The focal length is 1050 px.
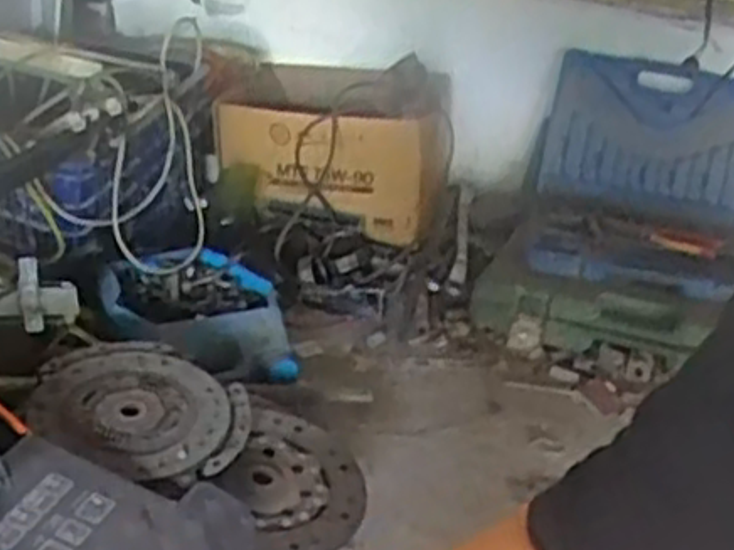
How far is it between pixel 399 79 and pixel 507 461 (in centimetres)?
57.1

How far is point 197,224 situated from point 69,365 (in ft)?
2.04

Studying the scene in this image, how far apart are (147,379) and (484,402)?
50.5 centimetres

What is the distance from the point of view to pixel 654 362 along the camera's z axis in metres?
1.54

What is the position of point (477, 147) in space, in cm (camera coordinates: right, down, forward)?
(19.9, -23.1, 189.6)

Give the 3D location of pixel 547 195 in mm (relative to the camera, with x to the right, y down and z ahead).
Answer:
(327, -143, 1897)

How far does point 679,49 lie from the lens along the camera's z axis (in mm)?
1791

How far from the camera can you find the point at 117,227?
4.886 ft

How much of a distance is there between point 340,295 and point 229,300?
10.11 inches

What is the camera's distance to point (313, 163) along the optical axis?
1748mm

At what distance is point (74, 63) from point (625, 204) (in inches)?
36.28

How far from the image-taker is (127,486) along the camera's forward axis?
992mm

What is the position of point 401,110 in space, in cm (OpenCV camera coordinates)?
(5.4, -25.9, 165.0)

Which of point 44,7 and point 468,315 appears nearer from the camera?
point 468,315

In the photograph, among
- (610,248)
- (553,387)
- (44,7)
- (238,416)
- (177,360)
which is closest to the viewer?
(238,416)

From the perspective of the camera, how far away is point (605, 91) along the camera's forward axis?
1.83 m

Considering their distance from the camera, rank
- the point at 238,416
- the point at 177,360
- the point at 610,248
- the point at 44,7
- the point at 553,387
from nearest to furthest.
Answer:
the point at 238,416 → the point at 177,360 → the point at 553,387 → the point at 610,248 → the point at 44,7

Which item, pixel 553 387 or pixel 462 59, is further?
pixel 462 59

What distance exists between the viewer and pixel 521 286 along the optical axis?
1.61 metres

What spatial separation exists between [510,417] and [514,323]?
188mm

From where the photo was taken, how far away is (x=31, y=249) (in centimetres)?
153.0

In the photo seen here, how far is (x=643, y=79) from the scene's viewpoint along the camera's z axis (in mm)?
1813
